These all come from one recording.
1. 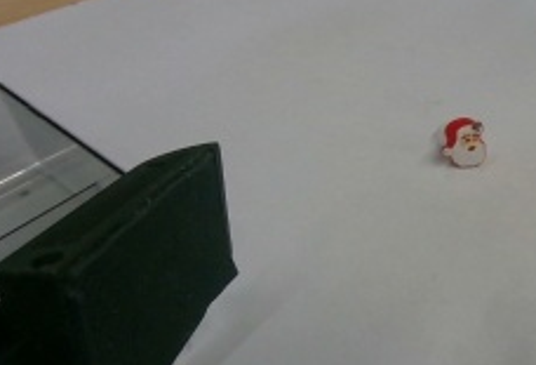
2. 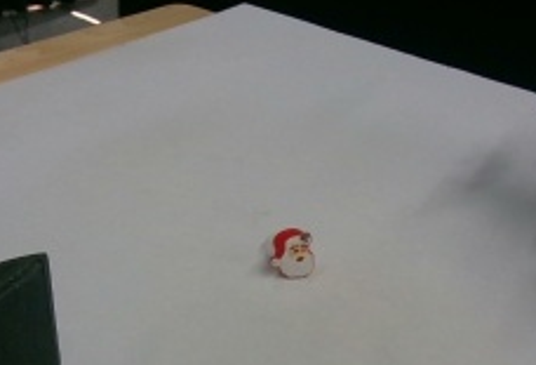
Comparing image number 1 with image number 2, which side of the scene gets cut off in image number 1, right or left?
right
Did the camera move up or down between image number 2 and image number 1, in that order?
down
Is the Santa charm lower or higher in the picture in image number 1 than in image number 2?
higher
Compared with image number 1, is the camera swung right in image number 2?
yes
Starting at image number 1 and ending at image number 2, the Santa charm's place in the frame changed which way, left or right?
left
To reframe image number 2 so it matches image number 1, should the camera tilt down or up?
down
